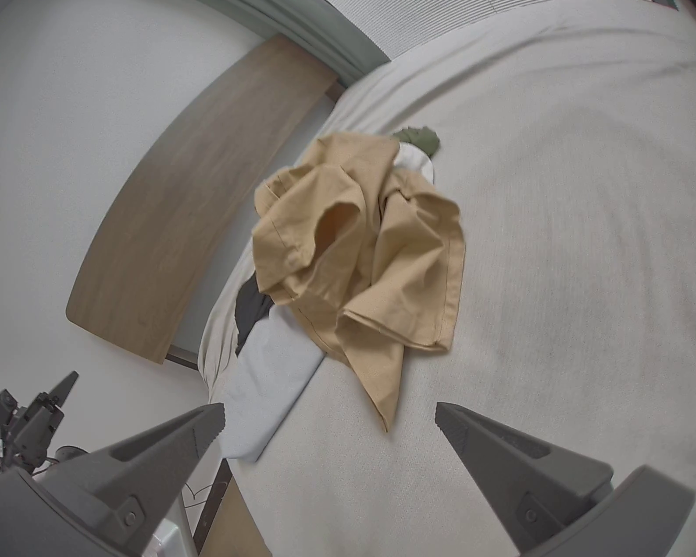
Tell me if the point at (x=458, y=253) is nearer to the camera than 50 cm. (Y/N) Y
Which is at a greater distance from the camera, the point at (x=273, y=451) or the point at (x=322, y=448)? Probably the point at (x=273, y=451).
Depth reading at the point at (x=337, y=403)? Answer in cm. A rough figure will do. Approximately 22 cm.
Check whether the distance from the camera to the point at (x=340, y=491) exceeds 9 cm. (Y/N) Y
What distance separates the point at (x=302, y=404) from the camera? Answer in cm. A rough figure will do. Somewhere near 25 cm.
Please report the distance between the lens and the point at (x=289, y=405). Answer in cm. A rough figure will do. 25 cm from the camera.
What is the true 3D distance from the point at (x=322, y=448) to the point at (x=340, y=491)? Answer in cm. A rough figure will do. Estimated: 5 cm.
